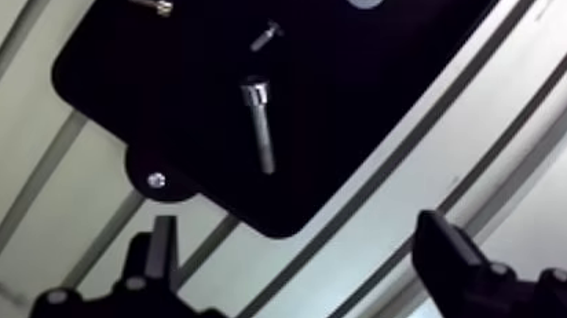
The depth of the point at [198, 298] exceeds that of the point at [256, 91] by 6.1cm.
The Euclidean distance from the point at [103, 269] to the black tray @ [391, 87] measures 19.1cm.
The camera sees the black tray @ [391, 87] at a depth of 26.8cm.
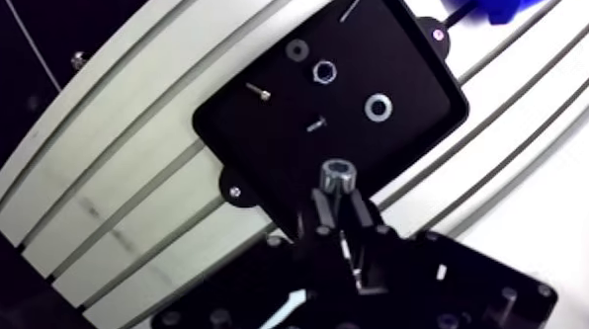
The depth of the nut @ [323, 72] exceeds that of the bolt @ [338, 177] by 13.6cm.
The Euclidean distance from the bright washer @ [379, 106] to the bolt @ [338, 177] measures 16.8cm.
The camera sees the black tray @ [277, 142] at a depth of 31.9cm.
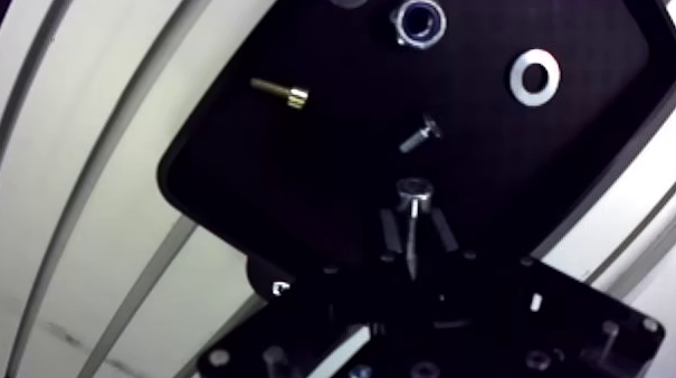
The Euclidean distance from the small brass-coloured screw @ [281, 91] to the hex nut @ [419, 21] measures 5.5cm.
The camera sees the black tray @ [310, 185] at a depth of 17.4cm.
